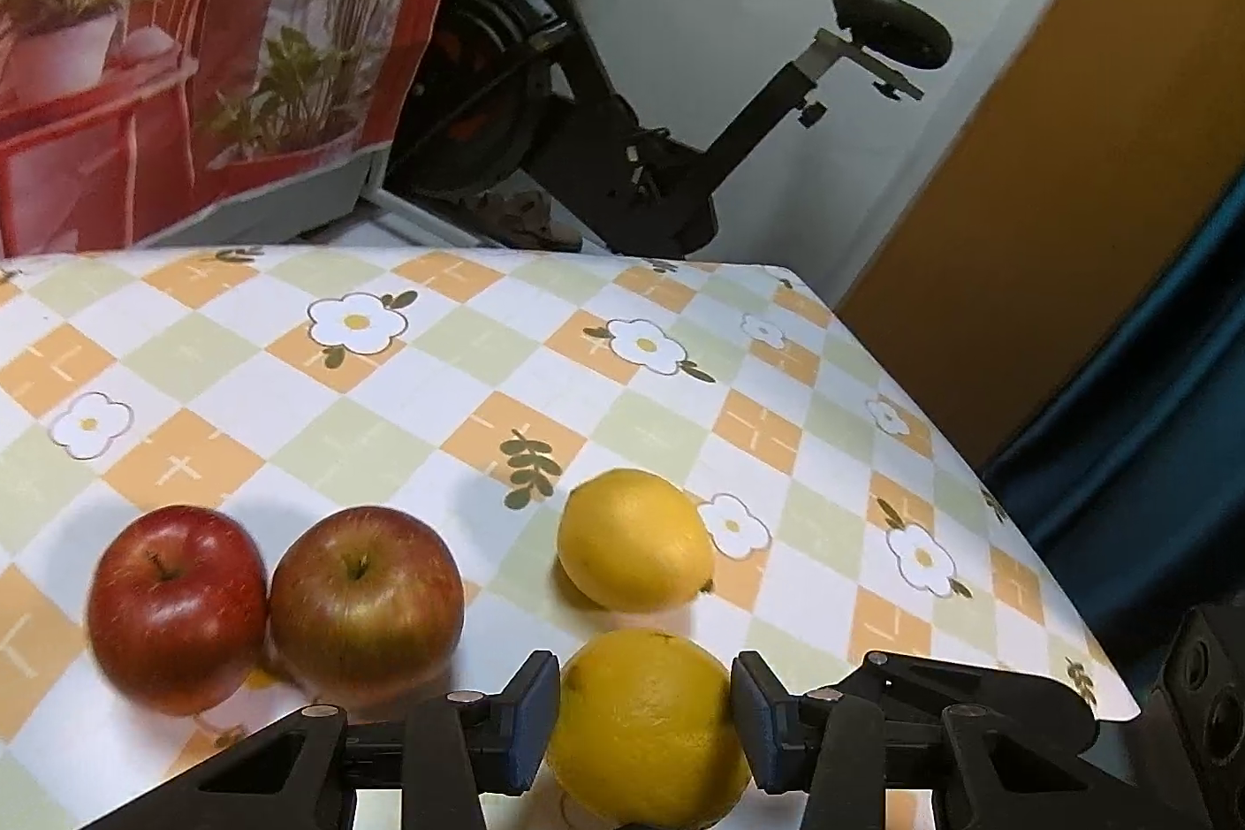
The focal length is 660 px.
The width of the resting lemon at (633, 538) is 6.2cm.
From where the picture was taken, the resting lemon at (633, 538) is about 24.5cm away.
